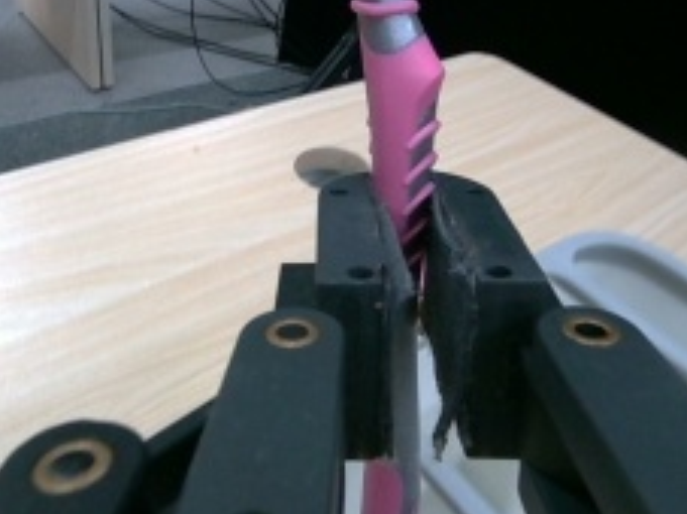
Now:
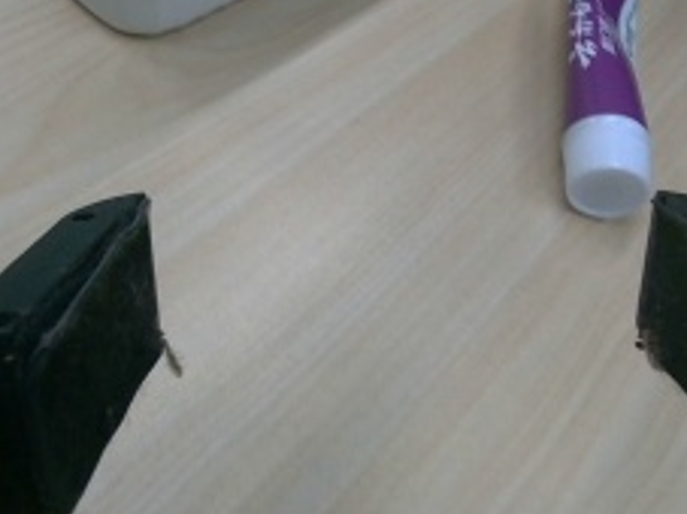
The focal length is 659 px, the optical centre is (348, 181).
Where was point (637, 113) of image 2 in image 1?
out of view
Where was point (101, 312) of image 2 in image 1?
on the gripper
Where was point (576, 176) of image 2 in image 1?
out of view
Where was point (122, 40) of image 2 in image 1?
out of view
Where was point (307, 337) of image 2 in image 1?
out of view
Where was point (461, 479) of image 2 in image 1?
out of view
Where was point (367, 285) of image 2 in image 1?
out of view
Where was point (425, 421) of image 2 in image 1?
out of view
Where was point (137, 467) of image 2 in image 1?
out of view
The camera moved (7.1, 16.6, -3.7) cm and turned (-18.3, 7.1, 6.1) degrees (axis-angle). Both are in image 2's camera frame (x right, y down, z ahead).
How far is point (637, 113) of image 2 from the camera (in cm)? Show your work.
Match in image 1: out of view, so can't triangulate
Estimated depth: about 22.7 cm
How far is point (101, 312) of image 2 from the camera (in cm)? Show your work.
Match in image 1: it moves with the camera, so can't triangulate
Estimated depth: about 7.9 cm
